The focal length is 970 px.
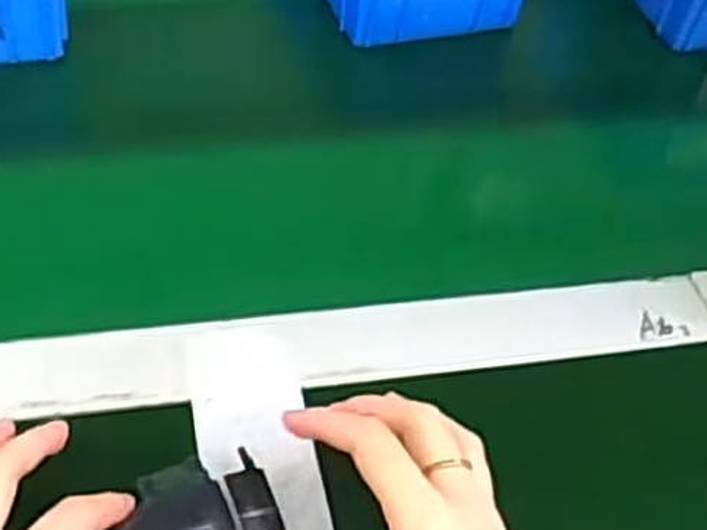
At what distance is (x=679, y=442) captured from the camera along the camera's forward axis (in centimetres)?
46.5

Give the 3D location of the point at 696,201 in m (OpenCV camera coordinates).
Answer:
(0.247, -0.048, 0.736)

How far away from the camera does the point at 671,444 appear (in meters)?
0.464

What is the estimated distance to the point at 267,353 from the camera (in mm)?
458

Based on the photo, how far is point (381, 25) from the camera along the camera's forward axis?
626 mm

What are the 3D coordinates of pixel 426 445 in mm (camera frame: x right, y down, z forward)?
(26, 66, 370)

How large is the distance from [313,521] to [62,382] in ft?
0.421

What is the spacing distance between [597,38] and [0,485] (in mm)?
591

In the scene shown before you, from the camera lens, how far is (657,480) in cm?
44.7

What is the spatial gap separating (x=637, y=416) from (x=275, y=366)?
6.60 inches

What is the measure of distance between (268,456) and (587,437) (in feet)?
0.484

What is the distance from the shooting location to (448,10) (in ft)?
2.104

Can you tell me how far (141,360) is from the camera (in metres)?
0.450

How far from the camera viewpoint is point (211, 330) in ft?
1.530

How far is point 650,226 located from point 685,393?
1.026 feet

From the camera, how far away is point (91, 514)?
1.141 feet

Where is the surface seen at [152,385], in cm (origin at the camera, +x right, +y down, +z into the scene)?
(-9.1, 5.5, 44.1)
